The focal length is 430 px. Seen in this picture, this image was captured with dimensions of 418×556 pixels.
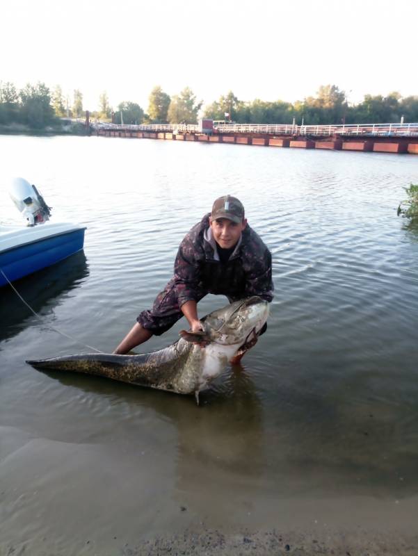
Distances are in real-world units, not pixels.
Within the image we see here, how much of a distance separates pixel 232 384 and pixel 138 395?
41.2 inches

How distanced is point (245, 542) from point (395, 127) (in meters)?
57.2

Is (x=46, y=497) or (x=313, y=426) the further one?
(x=313, y=426)

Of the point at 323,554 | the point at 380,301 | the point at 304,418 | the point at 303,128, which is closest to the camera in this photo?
the point at 323,554

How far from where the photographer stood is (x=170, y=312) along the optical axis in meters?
4.95

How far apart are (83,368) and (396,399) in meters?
3.48

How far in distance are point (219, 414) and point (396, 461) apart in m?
1.65

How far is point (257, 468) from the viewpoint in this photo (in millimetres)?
3602

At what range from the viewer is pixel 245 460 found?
145 inches

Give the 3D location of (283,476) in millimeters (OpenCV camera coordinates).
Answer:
(611, 1631, 3516)

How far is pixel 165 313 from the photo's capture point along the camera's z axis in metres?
4.96

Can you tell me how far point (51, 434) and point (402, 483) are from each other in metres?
3.09

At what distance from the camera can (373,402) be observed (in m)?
4.51

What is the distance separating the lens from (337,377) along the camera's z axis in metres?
4.97

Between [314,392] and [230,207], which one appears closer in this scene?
[230,207]

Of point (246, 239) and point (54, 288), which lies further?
point (54, 288)

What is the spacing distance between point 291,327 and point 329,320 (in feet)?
2.10

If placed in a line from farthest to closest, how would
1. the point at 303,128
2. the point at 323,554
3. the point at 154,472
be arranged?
the point at 303,128 > the point at 154,472 > the point at 323,554

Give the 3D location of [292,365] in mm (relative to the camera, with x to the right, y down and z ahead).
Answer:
(1021, 1068, 5234)

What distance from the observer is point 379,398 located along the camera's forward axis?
457cm

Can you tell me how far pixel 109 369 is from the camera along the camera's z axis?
4867 millimetres

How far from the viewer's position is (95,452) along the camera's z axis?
376 centimetres

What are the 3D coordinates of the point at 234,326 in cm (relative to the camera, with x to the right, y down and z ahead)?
(23, 44, 387)
